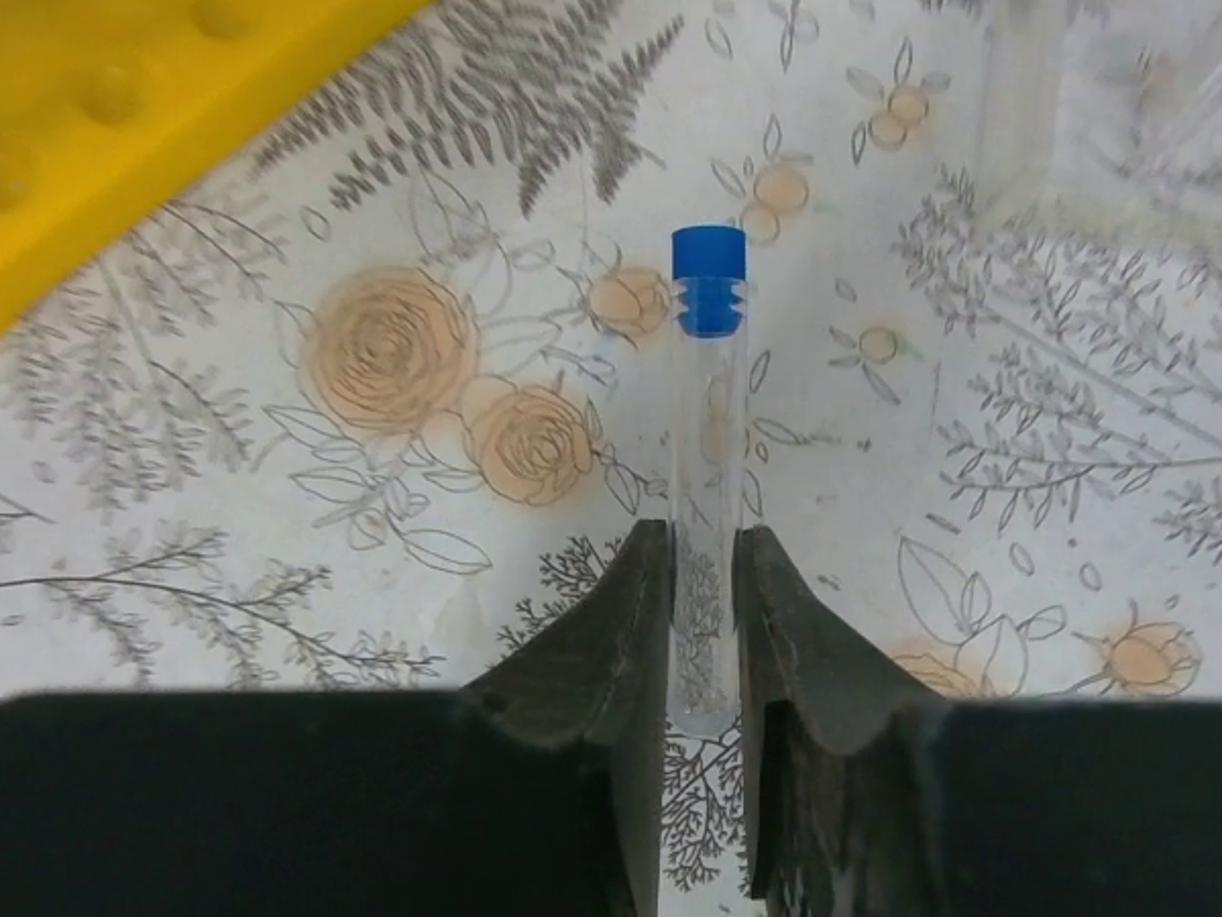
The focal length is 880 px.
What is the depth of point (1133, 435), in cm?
19.8
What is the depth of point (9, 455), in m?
0.20
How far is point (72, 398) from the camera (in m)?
0.20
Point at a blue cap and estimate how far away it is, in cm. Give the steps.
Position in the image: (705, 245)
Endpoints: (709, 227), (709, 337)
Span in the image = 337 - 227 = 110 px
Real span: about 1.8 cm
Distance = focal length * real span / span in the image = 880 * 1.8 / 110 = 14.4 cm
